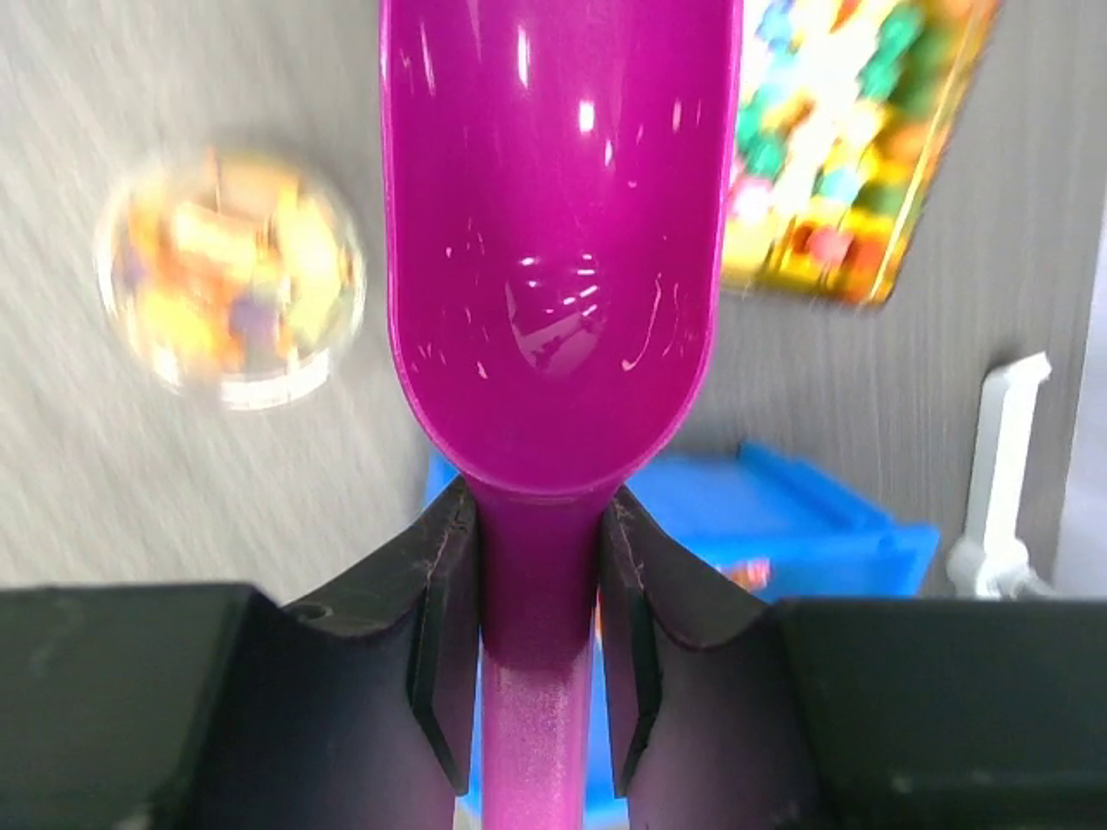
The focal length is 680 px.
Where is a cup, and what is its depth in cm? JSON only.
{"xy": [229, 277], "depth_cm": 25.1}
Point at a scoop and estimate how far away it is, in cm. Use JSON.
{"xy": [554, 258], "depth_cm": 13.8}
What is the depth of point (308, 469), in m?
0.316
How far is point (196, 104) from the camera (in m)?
0.245
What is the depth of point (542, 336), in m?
0.138
